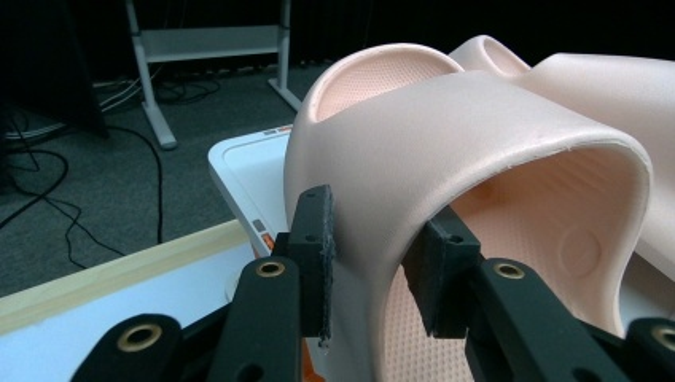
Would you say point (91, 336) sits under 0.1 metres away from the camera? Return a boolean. False
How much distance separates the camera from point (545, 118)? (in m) 0.089
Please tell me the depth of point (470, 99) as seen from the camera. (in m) 0.106
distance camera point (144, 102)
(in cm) 176.7
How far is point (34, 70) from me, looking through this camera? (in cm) 125.9
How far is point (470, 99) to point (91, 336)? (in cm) 35.7
